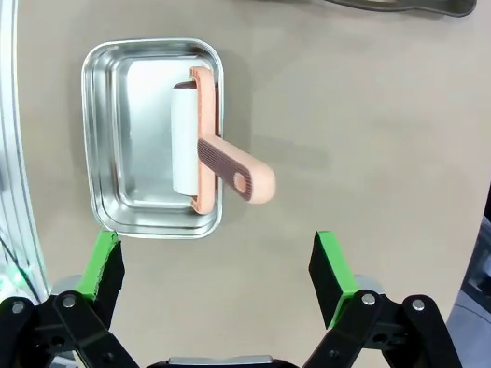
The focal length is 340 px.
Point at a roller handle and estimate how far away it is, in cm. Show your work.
Location: (231, 170)
Edges: (224, 180), (246, 153)
Span in the image = √((246 − 224)² + (180 − 153)²) = 35 px
True span ≈ 2.4 cm
Depth = focal length × true span / span in the image = 340 × 2.4 / 35 = 23.3 cm
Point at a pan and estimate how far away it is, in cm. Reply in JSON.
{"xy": [100, 148], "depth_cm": 32.7}
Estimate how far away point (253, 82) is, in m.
0.333
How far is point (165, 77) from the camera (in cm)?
33.5
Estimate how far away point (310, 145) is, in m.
0.346
